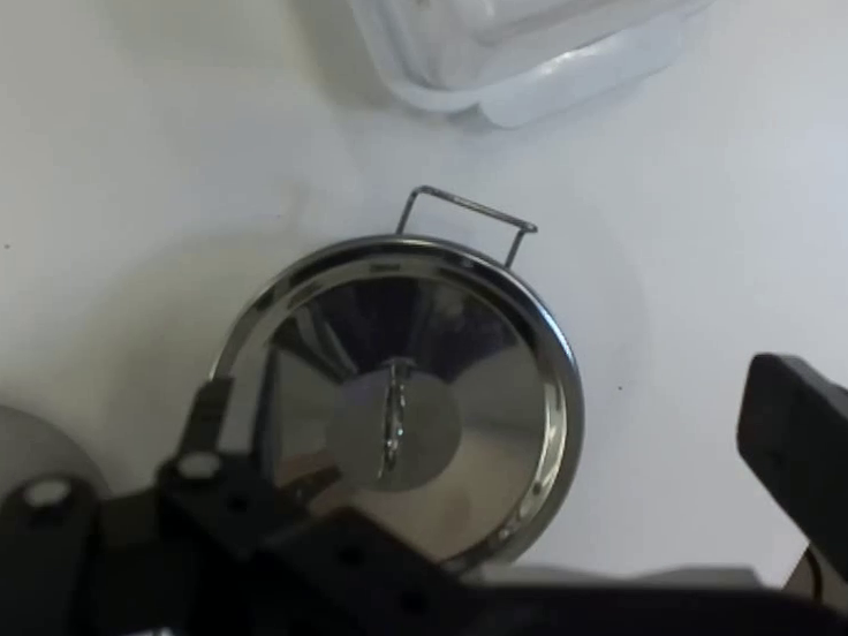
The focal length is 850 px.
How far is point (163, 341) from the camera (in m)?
0.256
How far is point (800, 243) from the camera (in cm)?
25.2
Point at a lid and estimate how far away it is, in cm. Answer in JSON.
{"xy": [422, 402], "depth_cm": 21.7}
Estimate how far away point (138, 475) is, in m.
0.263
